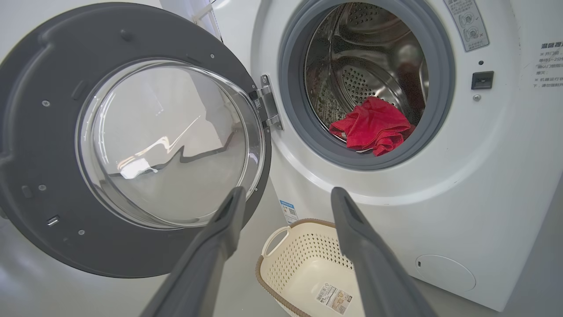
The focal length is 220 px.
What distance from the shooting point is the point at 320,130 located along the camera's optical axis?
50.5 centimetres

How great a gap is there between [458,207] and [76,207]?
53.0cm

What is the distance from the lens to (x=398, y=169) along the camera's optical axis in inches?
14.90

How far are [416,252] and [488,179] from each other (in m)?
0.21

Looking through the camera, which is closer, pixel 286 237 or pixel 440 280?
pixel 440 280

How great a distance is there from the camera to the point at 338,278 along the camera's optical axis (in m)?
0.52

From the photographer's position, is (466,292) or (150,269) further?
(466,292)

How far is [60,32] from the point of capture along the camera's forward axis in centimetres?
22.8

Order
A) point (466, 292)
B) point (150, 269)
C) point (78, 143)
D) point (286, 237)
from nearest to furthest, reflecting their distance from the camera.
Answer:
point (78, 143)
point (150, 269)
point (466, 292)
point (286, 237)

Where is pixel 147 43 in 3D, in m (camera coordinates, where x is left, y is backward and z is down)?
(0.197, -0.298, -0.166)

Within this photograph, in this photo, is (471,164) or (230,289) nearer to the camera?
(471,164)

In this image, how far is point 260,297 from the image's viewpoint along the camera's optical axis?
0.54 metres

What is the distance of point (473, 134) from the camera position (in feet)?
0.90

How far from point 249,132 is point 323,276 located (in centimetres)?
40.5

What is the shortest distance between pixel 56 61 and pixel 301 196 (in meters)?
0.52

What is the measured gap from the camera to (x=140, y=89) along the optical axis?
30.4 centimetres

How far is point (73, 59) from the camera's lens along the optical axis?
240mm

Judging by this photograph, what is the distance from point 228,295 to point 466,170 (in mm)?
602

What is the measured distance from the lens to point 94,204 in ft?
0.88

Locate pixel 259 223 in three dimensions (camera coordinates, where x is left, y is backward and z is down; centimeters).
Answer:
(8.7, -78.5, 24.2)

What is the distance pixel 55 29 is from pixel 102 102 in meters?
0.09

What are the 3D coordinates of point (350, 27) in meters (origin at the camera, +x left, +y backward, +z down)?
(-0.175, -0.542, -0.338)

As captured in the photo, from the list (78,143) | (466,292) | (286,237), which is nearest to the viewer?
(78,143)
